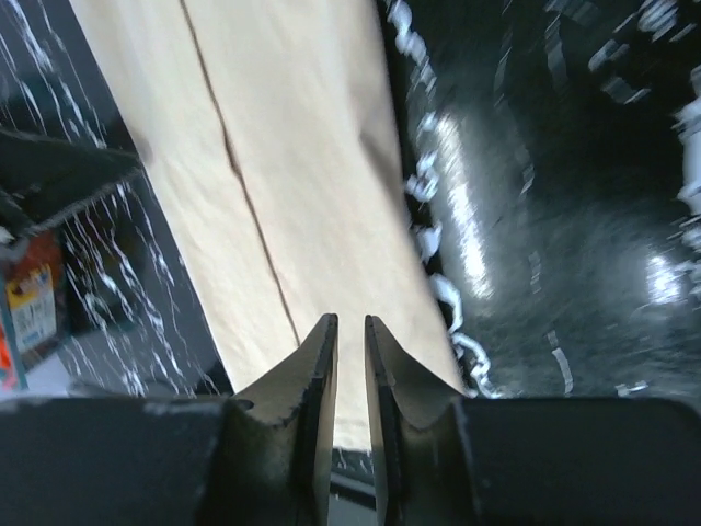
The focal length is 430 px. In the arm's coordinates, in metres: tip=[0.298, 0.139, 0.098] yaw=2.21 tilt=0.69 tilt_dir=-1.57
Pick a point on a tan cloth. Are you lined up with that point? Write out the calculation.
Tan cloth: at (254, 103)
Going straight down, the gripper lands at: (450, 237)
Gap right in the picture: about -0.119 m
Gap up in the picture: about 0.058 m
Picture right, in the arm's axes = (cos(yaw), sin(yaw)) = (cos(2.21), sin(2.21)) = (-0.597, 0.803)
Picture up, in the arm's axes = (-sin(yaw), cos(yaw)) = (-0.803, -0.597)
Move = gap right * picture right + gap up * picture up = -0.119 * (-0.597, 0.803) + 0.058 * (-0.803, -0.597) = (0.024, -0.130) m
New position = tip + move = (0.298, 0.139) + (0.024, -0.130) = (0.322, 0.009) m
Distance to move = sqrt(0.024^2 + (-0.130)^2) = 0.132 m
Lined up (within 0.02 m)? 0.132 >= 0.02, so no
